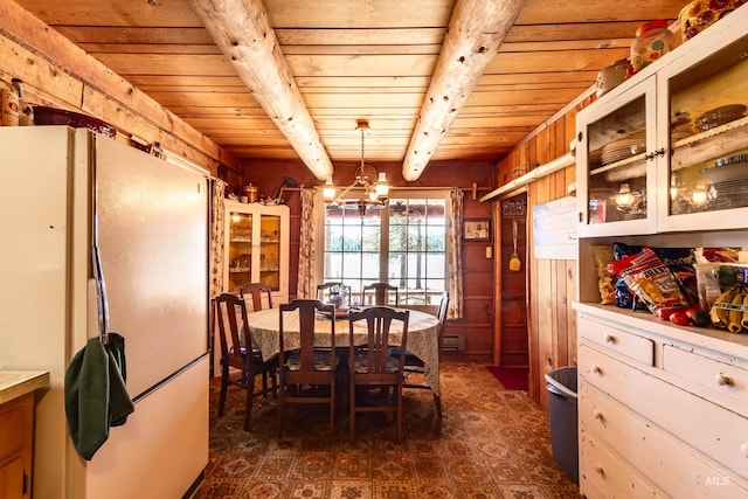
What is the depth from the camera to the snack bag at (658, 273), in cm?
152.6
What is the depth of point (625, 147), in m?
1.60
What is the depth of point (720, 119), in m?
1.18
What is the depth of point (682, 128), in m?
1.28
